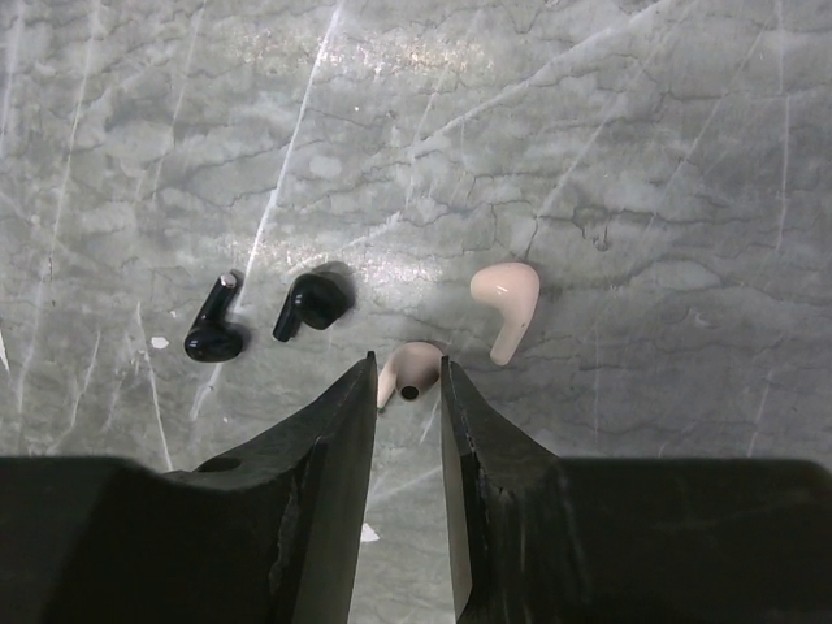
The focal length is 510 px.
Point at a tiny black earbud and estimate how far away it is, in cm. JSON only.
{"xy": [212, 341], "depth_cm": 17.2}
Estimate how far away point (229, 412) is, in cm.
19.2
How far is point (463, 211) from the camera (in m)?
0.143
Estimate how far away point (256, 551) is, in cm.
5.5
